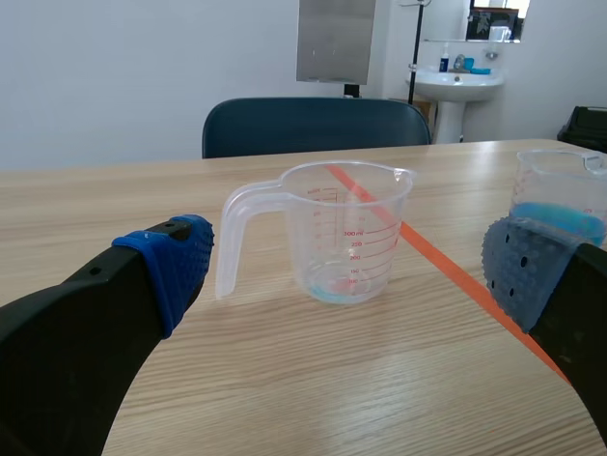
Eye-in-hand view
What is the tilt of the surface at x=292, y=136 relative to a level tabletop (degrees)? ~66 degrees.
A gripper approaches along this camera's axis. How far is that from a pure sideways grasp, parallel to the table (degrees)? ~26 degrees.
